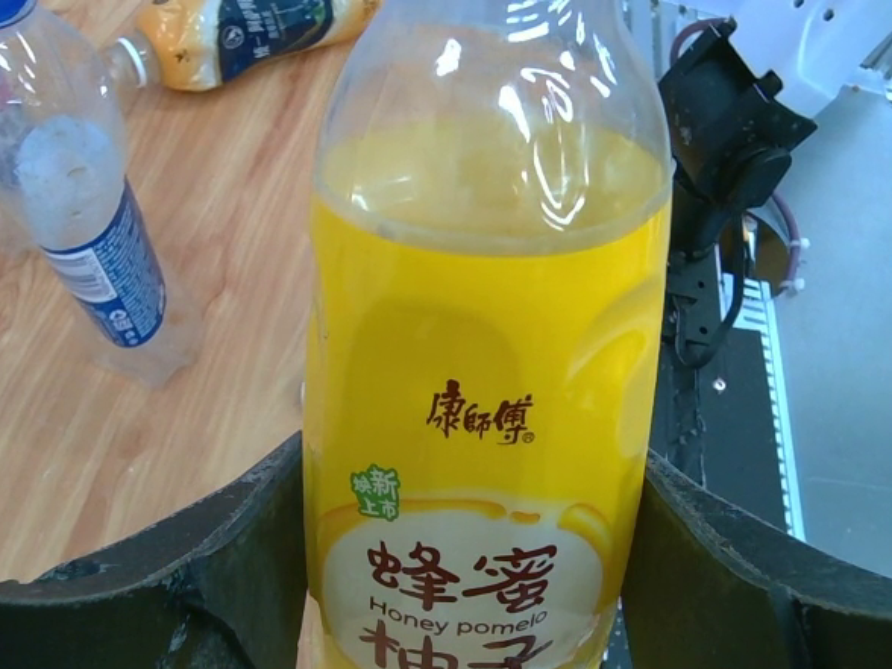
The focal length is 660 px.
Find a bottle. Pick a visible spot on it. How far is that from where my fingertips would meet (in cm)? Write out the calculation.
Where the fingertips would meet: pixel (469, 447), depth ≈ 14.9 cm
Bottle: pixel (493, 178), depth ≈ 8.0 cm
Ahead = object depth - fingertip depth = 8.0 - 14.9 = -6.9 cm
Right of the fingertips ≈ 0.4 cm
Down from the fingertips ≈ -4.1 cm
Distance = sqrt(ahead^2 + right^2 + down^2) = sqrt((-6.9)^2 + 0.4^2 + (-4.1)^2) = 8.0 cm
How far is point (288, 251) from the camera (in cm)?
43.0
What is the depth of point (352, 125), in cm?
8.4
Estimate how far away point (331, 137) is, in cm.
8.6
